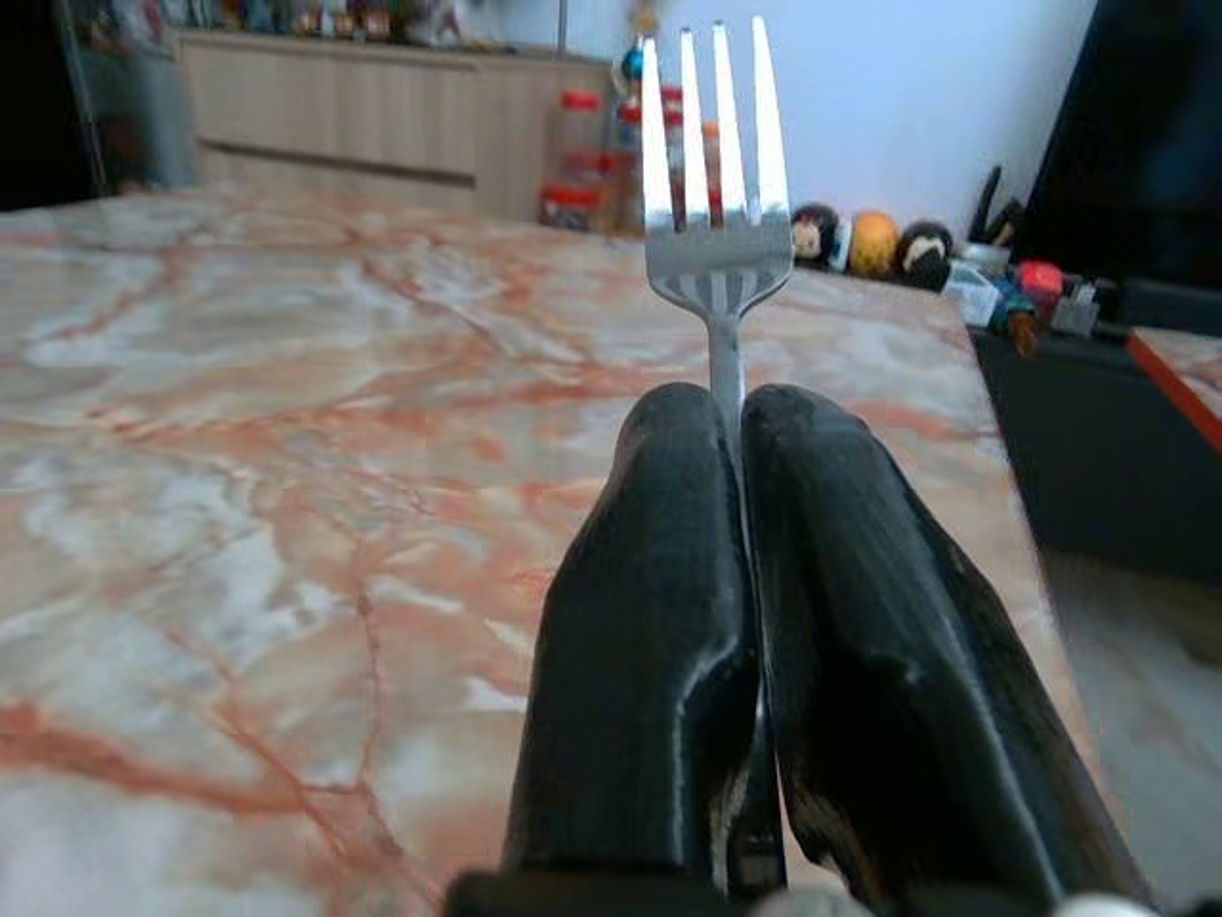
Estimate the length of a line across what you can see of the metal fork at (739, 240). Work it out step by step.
Physical span ≈ 2.4 cm
Edge pixels: (645, 247), (792, 237)
Span in the image = √((792 − 645)² + (247 − 237)²) = 147 px
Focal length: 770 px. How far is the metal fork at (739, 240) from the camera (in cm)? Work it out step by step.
Distance from the camera = focal length × physical span / span in the image = 770 × 2.4 / 147 = 12.6 cm
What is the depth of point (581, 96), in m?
1.31
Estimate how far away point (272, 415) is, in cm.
38.8
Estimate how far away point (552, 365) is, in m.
0.48
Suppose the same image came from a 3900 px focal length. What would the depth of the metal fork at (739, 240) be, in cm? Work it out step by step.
Distance from the camera = focal length × physical span / span in the image = 3900 × 2.4 / 147 = 63.7 cm
